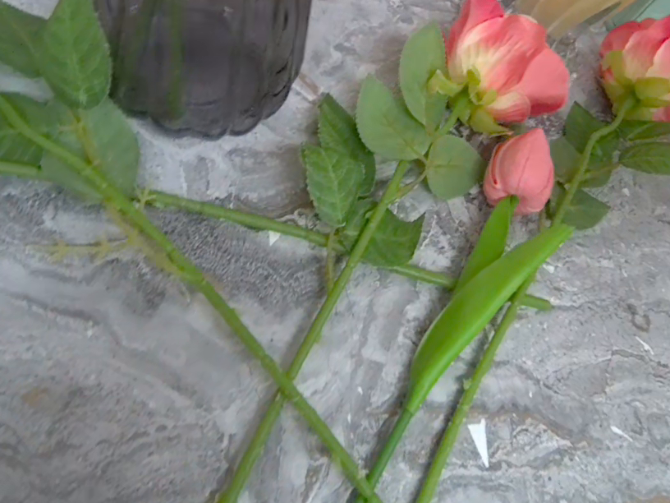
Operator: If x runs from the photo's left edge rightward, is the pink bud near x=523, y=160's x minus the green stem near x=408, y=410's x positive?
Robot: yes
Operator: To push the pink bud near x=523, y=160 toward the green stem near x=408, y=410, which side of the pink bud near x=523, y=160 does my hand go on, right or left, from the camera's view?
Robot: right
